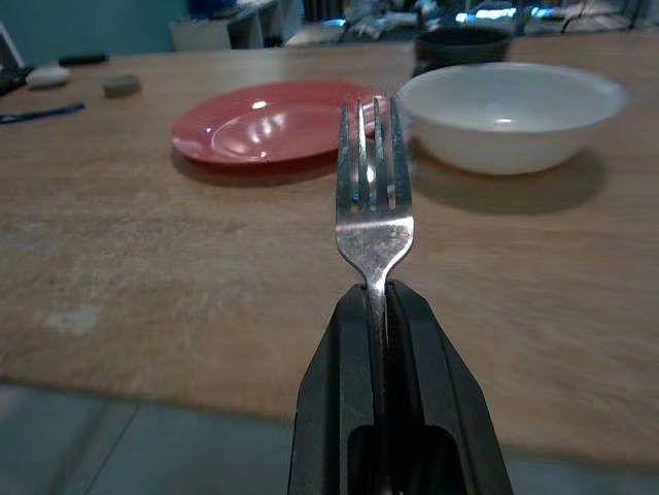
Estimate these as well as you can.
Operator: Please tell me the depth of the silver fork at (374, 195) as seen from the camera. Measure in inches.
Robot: 5.1 inches.
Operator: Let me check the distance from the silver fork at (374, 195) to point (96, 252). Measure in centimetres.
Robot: 23.3 centimetres.
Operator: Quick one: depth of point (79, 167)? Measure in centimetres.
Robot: 40.2 centimetres.
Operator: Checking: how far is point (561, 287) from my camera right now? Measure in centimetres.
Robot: 21.9 centimetres.
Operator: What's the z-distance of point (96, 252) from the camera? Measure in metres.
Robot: 0.284 metres.
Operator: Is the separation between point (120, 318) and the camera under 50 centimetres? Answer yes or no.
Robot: Yes.
